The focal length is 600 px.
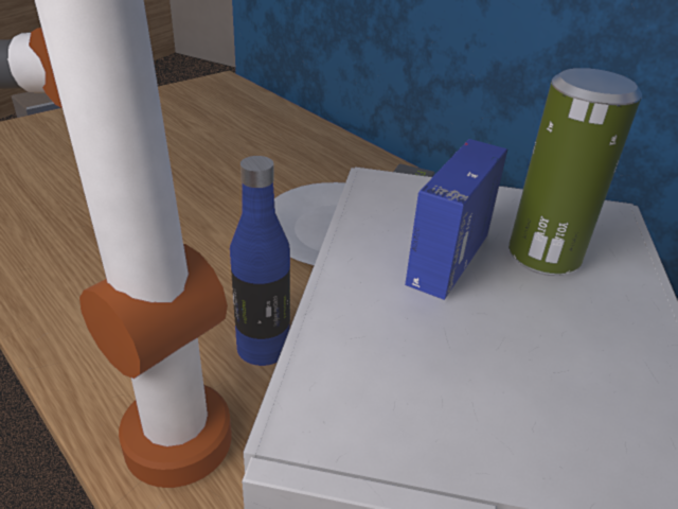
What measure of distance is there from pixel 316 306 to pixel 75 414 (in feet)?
1.121

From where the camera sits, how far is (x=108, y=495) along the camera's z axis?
0.521m

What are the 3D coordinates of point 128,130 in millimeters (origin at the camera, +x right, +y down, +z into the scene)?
(-127, -75, 361)

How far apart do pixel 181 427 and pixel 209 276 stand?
147mm

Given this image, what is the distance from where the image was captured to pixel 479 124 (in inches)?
37.36

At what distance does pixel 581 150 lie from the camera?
365 millimetres

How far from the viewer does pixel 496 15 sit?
0.857 metres

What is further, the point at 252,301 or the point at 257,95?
the point at 257,95

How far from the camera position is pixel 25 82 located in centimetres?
59.6

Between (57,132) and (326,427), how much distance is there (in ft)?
3.240

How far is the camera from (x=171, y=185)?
40.7cm

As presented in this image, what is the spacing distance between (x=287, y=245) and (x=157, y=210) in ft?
0.679

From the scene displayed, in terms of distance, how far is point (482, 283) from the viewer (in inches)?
16.32

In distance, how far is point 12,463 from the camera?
1.297 metres

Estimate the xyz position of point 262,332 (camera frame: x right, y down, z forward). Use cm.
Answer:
(-8.0, 8.1, 62.4)

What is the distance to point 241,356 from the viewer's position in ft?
2.166

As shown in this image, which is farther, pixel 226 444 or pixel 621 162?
pixel 621 162

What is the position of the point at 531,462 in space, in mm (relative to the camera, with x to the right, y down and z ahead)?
(96, 104, 299)

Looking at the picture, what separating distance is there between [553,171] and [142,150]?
0.260 meters

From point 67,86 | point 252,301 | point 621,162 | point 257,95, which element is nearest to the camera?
point 67,86

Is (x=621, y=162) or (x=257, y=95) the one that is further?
(x=257, y=95)

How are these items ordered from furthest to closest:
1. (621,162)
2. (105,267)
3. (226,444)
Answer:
(621,162), (226,444), (105,267)

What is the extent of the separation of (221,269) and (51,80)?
30.7 centimetres
